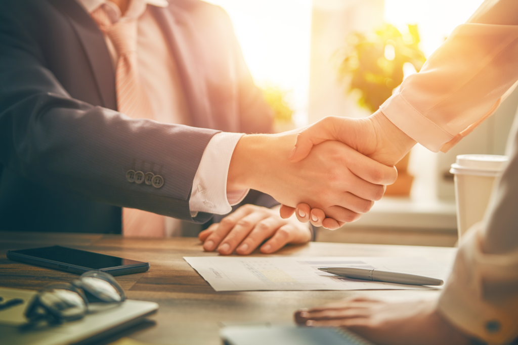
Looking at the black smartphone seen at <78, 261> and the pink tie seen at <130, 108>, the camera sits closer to the black smartphone.
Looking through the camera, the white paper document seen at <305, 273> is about 54.7 cm away.
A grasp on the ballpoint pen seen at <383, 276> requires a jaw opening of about 1.1 cm.
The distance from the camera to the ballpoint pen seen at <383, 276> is 51.8 cm.
